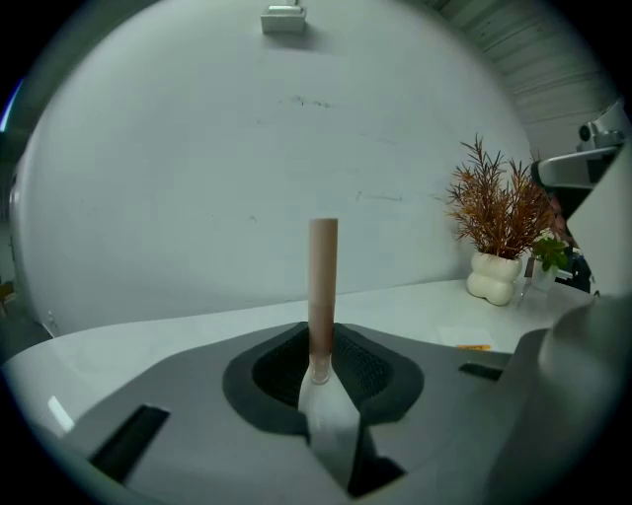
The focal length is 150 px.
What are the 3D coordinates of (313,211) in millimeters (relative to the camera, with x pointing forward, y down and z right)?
(211, -55, -7)

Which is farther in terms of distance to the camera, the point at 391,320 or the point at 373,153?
the point at 373,153

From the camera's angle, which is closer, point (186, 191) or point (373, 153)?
point (186, 191)

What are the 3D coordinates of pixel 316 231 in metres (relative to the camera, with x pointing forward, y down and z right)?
(0.086, -0.011, -0.001)

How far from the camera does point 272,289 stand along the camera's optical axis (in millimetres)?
220

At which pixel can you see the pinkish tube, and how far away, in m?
(323, 286), 0.091 m

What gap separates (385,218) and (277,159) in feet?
0.624

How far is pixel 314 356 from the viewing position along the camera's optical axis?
99mm

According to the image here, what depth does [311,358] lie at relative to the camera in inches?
3.94

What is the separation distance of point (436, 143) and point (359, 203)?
0.242 m

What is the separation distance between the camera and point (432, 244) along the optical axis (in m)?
0.260

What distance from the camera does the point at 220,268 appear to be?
0.202 metres

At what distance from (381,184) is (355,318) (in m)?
0.206

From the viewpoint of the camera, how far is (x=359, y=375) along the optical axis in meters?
0.069

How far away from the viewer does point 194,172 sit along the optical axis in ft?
0.553

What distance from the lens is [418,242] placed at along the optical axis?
0.828ft

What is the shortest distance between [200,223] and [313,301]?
0.674ft
